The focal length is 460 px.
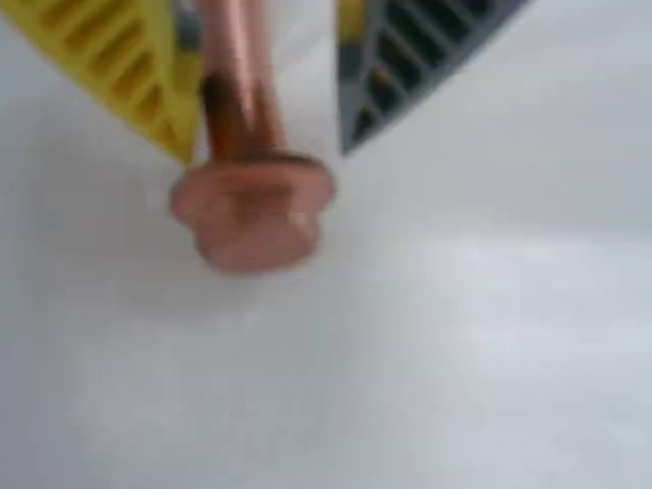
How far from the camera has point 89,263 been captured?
160 mm

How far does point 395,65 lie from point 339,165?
65mm

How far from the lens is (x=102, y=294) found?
16.1 cm

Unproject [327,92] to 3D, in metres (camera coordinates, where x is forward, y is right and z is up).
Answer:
(0.147, 0.000, 0.048)

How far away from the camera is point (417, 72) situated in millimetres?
84

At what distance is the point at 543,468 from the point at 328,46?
0.156 m

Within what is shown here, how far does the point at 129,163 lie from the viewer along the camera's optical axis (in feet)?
0.506

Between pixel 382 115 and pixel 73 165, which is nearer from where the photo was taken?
pixel 382 115

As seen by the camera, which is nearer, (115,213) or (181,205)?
(181,205)

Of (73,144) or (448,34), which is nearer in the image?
(448,34)

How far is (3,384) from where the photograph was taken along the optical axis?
0.553 feet

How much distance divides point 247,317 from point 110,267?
5.0cm

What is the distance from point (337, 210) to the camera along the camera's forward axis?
15.0 cm

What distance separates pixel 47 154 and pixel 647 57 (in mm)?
192

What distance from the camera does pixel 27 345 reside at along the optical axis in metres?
0.165

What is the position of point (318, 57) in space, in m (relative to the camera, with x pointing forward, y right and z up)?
(0.146, -0.002, 0.059)

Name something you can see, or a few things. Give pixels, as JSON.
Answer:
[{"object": "copper bolt", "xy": [252, 210]}]

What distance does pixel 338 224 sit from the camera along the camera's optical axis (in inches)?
5.93
